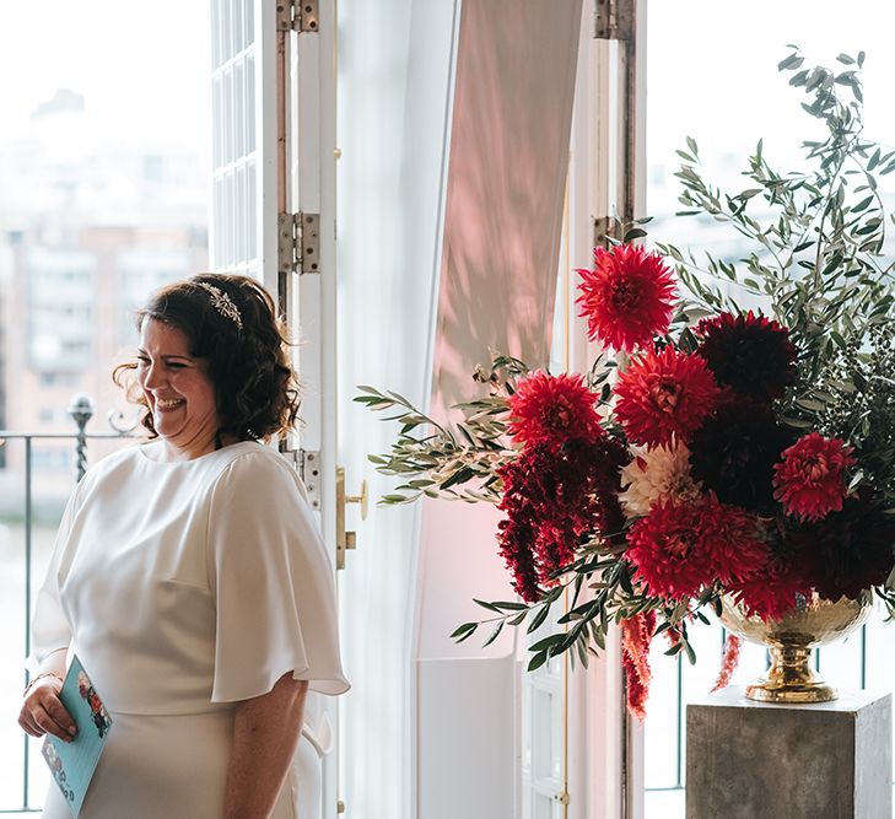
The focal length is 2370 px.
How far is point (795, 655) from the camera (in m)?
2.996
